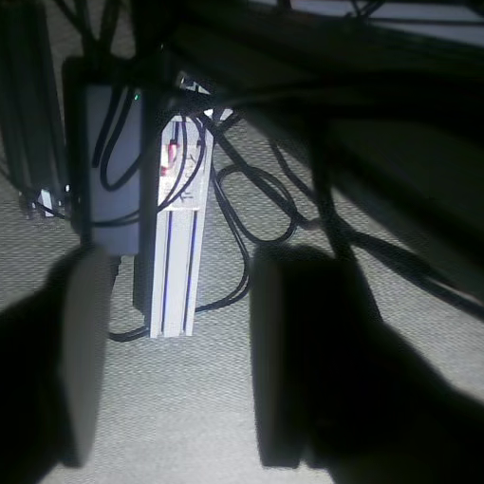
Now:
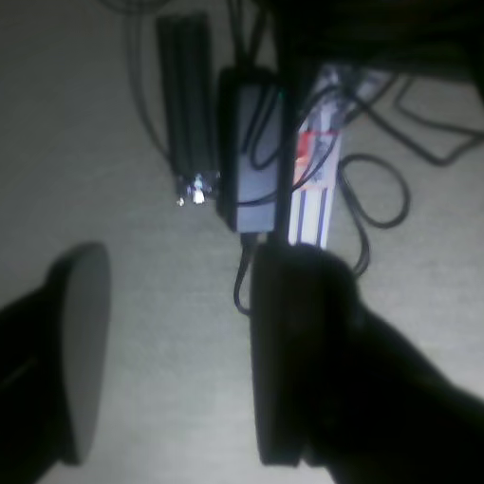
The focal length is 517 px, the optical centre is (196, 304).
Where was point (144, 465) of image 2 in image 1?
out of view
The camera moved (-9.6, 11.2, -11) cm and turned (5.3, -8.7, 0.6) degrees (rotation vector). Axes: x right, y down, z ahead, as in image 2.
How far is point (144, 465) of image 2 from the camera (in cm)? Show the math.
Match in image 1: out of view, so can't triangulate
Depth by eye ≈ 36.8 cm
